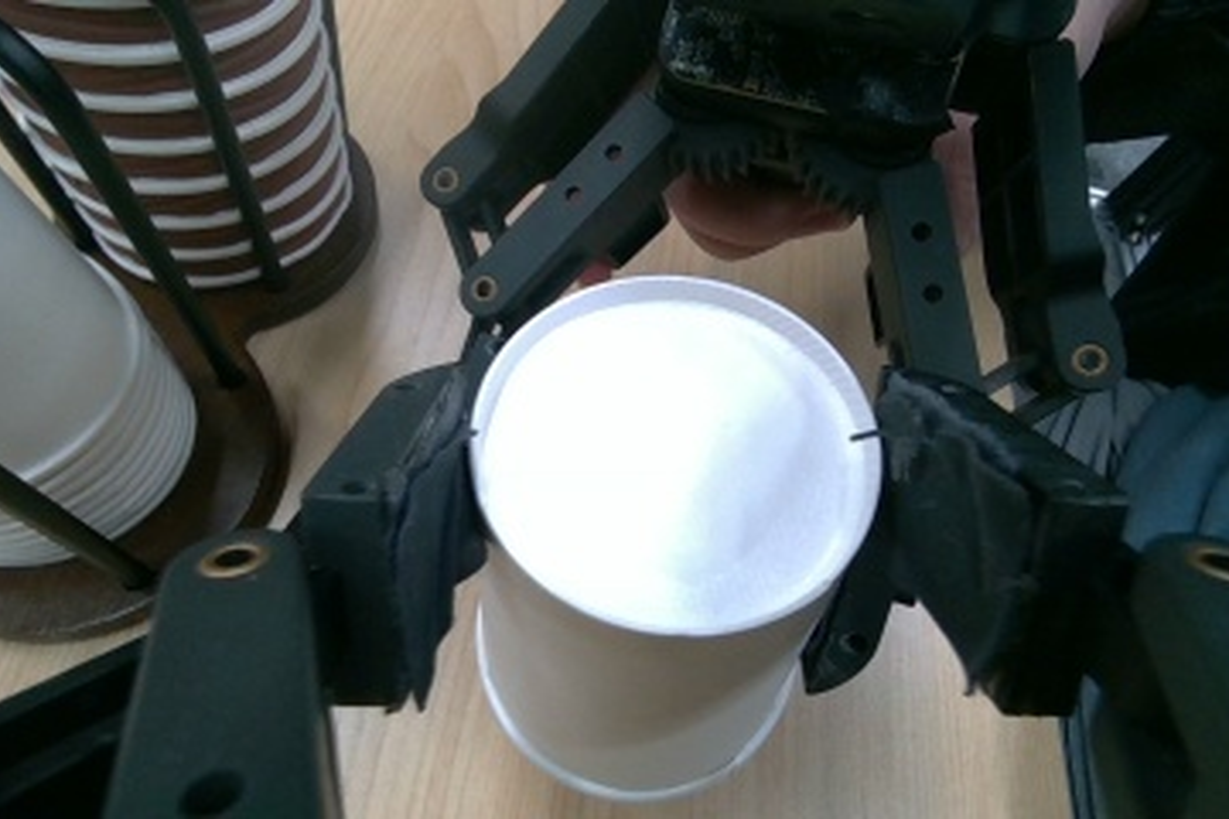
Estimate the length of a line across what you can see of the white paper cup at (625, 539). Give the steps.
Actual size ~ 4.5 cm
Edge pixels: (492, 544), (864, 531)
Size in pixels = sqrt((864 - 492)**2 + (544 - 531)**2) = 372 px
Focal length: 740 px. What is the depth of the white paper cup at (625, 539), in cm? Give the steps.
Depth = focal length * actual size / size in pixels = 740 * 4.5 / 372 = 9.0 cm
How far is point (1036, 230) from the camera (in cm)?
12.2
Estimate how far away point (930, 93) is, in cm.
12.0
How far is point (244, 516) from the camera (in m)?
0.215
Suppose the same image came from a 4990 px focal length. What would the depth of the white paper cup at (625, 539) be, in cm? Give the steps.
Depth = focal length * actual size / size in pixels = 4990 * 4.5 / 372 = 60.4 cm
